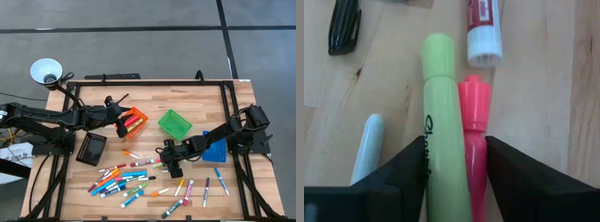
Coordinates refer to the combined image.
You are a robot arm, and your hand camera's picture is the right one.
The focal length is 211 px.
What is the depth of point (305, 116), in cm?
11.4
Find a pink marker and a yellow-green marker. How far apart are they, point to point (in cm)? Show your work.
Pink marker: at (474, 119), depth ≈ 9.7 cm
Yellow-green marker: at (438, 112), depth ≈ 9.0 cm
Gap in the image plane ≈ 1.7 cm
Depth gap = 9.7 - 9.0 = 0.7 cm
Distance = sqrt(gap in the image plane^2 + depth gap^2) = sqrt(1.7^2 + 0.7^2) = 1.8 cm
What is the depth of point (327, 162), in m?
0.108
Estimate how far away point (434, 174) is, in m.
0.083
